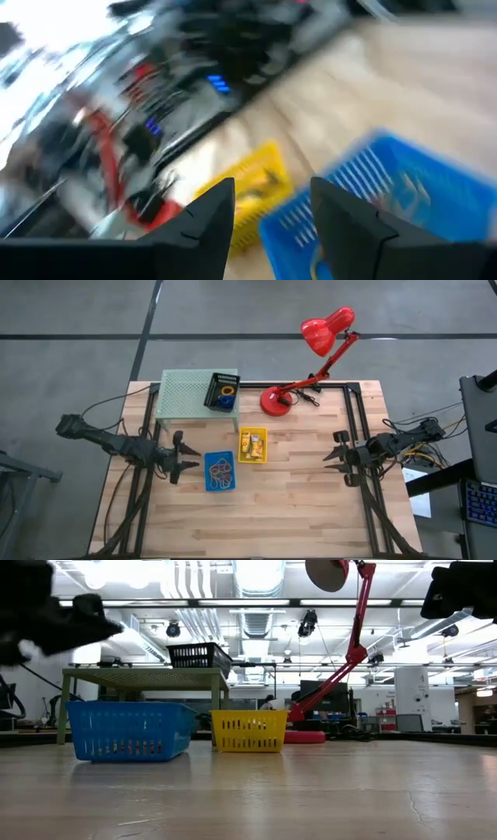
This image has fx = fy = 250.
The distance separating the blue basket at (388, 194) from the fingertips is 19 centimetres.
